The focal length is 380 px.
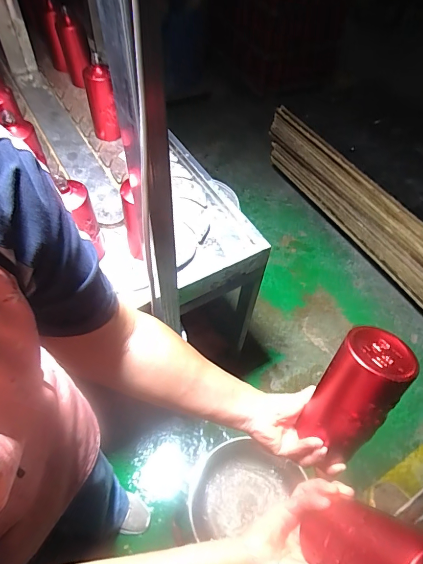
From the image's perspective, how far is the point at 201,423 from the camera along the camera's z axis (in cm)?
132.5

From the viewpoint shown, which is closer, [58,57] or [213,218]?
[213,218]

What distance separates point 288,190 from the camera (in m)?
1.938

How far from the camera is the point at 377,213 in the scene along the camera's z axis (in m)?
1.512

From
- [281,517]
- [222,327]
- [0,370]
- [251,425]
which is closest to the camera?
[0,370]

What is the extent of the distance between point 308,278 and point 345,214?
31.4 cm

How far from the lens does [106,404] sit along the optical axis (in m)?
1.312

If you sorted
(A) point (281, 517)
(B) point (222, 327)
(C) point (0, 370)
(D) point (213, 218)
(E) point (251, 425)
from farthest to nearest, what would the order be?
(B) point (222, 327), (D) point (213, 218), (E) point (251, 425), (A) point (281, 517), (C) point (0, 370)

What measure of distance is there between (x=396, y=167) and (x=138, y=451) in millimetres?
1397

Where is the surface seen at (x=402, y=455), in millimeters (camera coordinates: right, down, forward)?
(661, 598, 1329)

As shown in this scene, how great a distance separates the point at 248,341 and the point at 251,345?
0.018 meters

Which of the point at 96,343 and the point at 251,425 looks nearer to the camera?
the point at 96,343

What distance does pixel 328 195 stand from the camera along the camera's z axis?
66.03 inches

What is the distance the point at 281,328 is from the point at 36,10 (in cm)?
134.5

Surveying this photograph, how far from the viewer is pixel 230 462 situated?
1.179 metres

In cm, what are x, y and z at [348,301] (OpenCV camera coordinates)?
(58.6, 8.5, 164.5)

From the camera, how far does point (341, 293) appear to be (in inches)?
65.28

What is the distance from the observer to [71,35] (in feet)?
3.607

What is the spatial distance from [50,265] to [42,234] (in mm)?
27

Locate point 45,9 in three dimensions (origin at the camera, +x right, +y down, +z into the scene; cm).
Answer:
(-49.4, -81.0, 114.1)

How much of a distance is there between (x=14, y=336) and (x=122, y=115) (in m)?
0.263

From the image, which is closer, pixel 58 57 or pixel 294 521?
pixel 294 521

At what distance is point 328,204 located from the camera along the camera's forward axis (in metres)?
1.703
